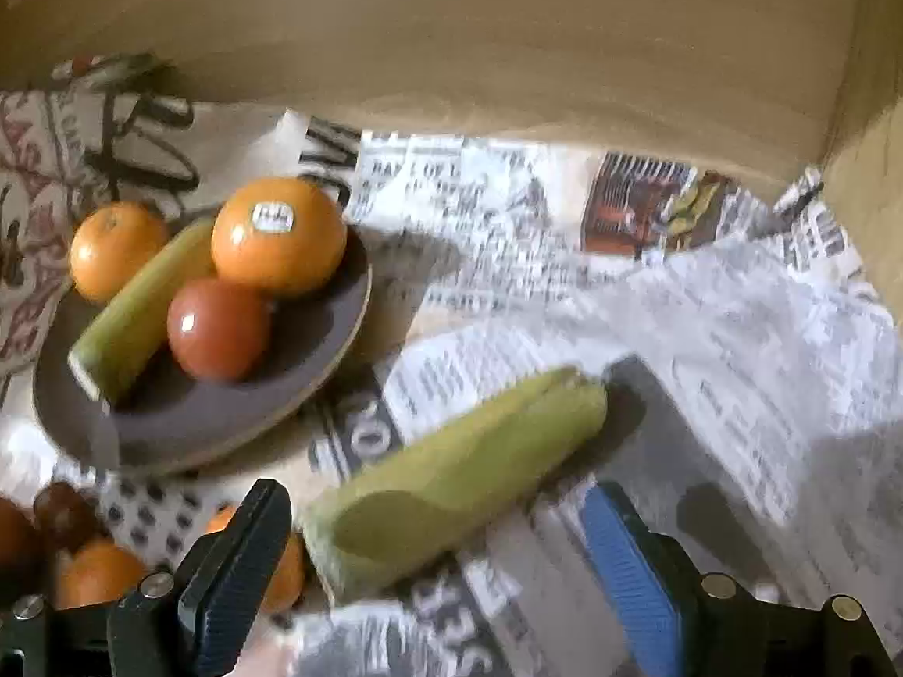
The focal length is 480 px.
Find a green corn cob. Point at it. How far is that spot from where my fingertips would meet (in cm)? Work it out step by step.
Where the fingertips would meet: pixel (439, 501), depth ≈ 12.9 cm
Green corn cob: pixel (411, 507), depth ≈ 13.7 cm
Ahead = object depth − fingertip depth = 13.7 − 12.9 = 0.8 cm
Right of the fingertips ≈ -0.8 cm
Down from the fingertips ≈ 0.4 cm
Distance = √(ahead² + right² + down²) = √(0.8² + (-0.8)² + 0.4²) = 1.2 cm
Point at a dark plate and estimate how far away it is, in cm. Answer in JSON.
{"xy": [173, 423], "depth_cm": 18.8}
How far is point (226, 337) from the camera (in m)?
0.18
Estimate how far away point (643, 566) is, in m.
0.08
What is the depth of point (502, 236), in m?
0.29
